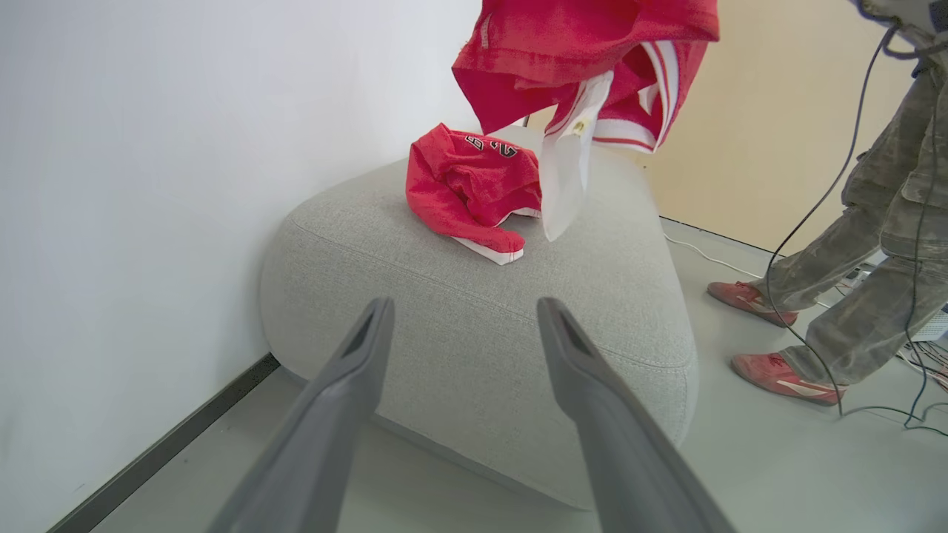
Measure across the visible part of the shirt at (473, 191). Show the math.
True size ≈ 15.7 cm
Edges: (407, 168), (528, 211)
Size in pixels = √((528 − 407)² + (211 − 168)²) = 128 px
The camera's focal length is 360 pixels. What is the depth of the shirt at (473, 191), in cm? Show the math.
Depth = focal length × true size ÷ size in pixels = 360 × 15.7 ÷ 128 = 44.2 cm
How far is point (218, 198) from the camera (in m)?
0.414
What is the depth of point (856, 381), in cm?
79.8
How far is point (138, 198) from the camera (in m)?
0.331
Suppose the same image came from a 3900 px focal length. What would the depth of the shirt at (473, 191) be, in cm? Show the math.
Depth = focal length × true size ÷ size in pixels = 3900 × 15.7 ÷ 128 = 478.4 cm
